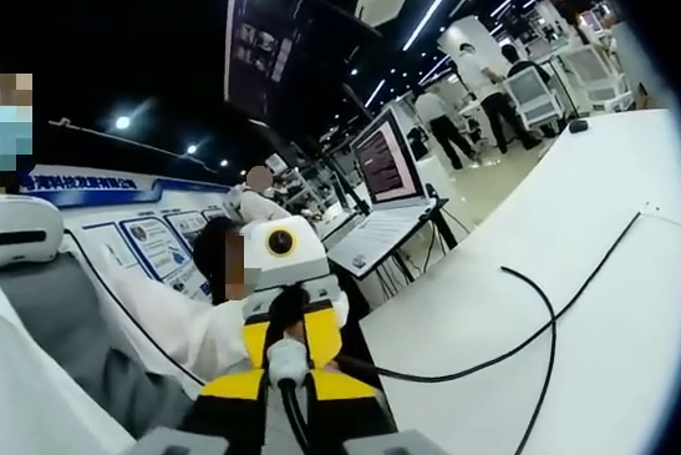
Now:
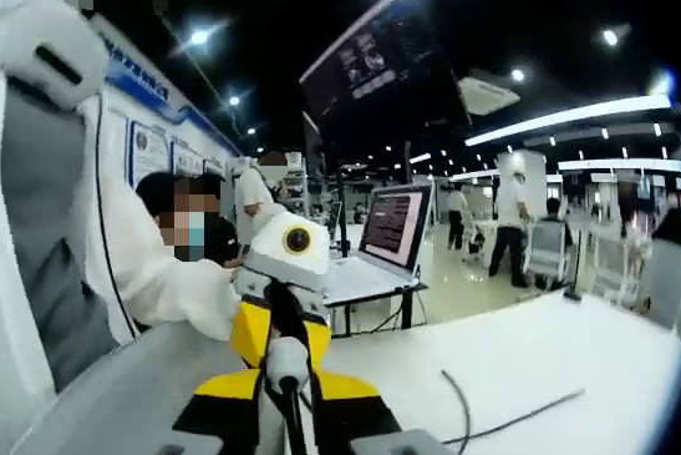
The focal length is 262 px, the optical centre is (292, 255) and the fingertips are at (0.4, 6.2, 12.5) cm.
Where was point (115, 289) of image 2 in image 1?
[176, 364]
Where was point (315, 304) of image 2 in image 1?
[325, 289]
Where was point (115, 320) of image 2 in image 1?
[189, 387]
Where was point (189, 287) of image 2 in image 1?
[231, 329]
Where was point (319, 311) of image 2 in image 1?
[328, 293]
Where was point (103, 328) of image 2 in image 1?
[182, 398]
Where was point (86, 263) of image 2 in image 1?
[141, 357]
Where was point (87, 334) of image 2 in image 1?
[170, 409]
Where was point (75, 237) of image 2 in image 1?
[120, 343]
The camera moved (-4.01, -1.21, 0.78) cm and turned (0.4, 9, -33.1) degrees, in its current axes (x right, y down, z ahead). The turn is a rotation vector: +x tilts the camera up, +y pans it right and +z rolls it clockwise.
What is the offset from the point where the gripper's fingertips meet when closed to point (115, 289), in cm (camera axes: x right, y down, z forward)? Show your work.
Match in image 1: (176, 364)
Lens distortion: too large to triangulate
Depth ≈ 25.0 cm
Right of the camera ≈ -20.3 cm
Down from the camera ≈ 4.0 cm
Offset = (right, down, depth) - fingertips = (-20.3, 4.0, 25.0) - (0.4, 6.2, 12.5) = (-20.7, -2.2, 12.5) cm
Between the fingers? no
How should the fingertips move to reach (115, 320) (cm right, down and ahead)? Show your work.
Match in image 1: (189, 387)
Lens distortion: too large to triangulate
Depth ≈ 24.6 cm
Right of the camera ≈ -20.4 cm
Down from the camera ≈ 7.6 cm
Offset = (right, down, depth) - fingertips = (-20.4, 7.6, 24.6) - (0.4, 6.2, 12.5) = (-20.8, 1.4, 12.1) cm
Between the fingers? no
